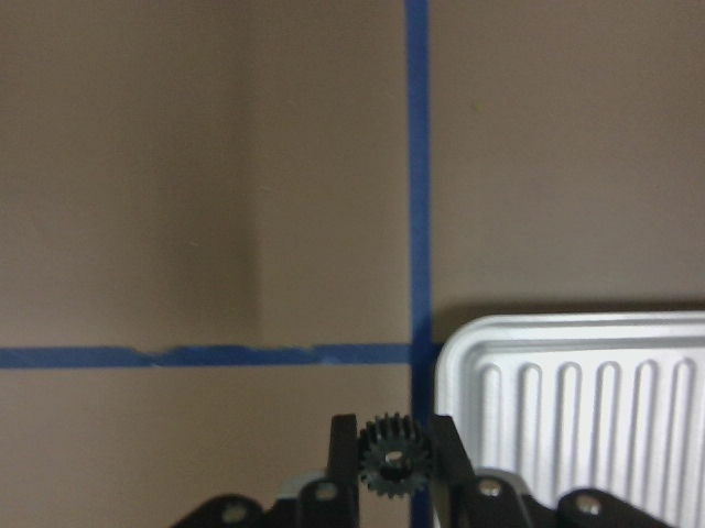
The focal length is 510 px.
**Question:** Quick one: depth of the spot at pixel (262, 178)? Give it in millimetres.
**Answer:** 228 millimetres

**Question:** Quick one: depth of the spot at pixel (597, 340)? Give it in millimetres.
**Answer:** 250 millimetres

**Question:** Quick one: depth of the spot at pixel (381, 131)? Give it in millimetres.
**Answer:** 229 millimetres

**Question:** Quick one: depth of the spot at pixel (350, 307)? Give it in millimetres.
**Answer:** 240 millimetres

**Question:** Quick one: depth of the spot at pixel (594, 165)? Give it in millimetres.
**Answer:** 240 millimetres

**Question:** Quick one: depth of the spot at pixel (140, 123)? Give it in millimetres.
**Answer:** 219 millimetres

